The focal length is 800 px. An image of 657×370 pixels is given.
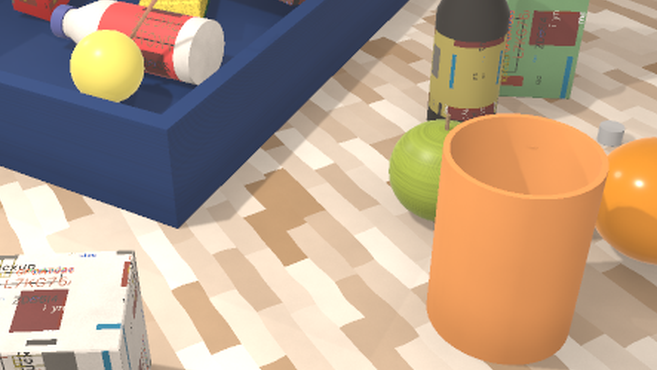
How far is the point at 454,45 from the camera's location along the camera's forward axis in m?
0.564

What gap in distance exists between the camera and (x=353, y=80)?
0.675 metres

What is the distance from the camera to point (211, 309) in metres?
0.452

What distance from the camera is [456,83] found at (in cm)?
58.0

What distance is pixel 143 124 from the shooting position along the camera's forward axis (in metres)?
0.473

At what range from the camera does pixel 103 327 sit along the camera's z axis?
1.086 feet
